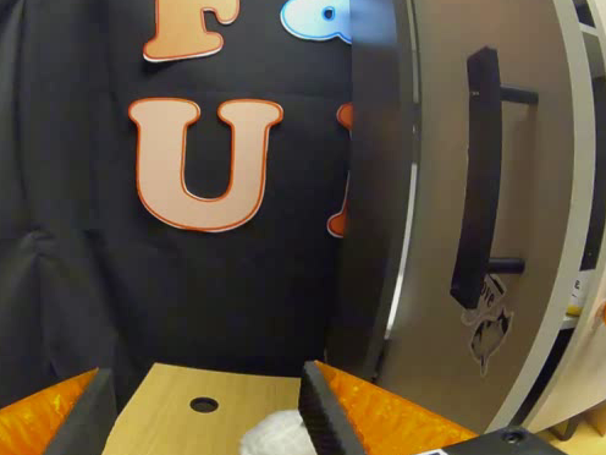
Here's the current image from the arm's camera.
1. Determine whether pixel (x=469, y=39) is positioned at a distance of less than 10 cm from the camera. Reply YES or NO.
NO
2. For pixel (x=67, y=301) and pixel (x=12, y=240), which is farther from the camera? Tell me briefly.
I think pixel (x=67, y=301).
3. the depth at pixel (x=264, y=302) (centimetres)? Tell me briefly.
87.1 cm, roughly.
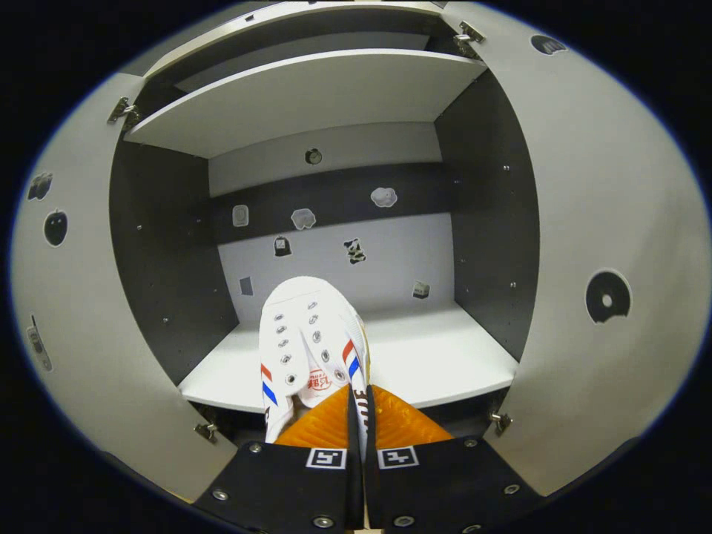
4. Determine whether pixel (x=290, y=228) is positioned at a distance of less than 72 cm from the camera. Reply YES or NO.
YES
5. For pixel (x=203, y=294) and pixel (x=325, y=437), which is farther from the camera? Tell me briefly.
I think pixel (x=203, y=294).
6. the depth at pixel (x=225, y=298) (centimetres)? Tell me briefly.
46.1 cm, roughly.
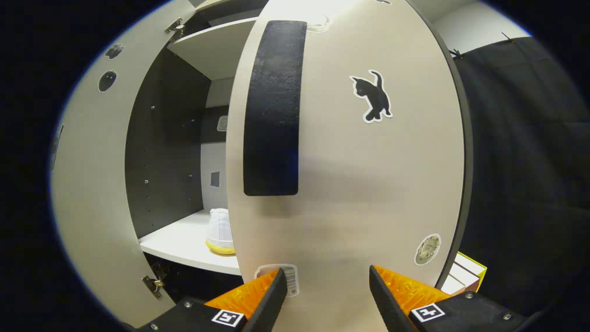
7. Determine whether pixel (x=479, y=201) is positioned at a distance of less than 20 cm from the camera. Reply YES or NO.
NO
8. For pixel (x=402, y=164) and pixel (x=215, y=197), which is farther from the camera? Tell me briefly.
I think pixel (x=215, y=197).
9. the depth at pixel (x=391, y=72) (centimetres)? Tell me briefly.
14.4 cm, roughly.
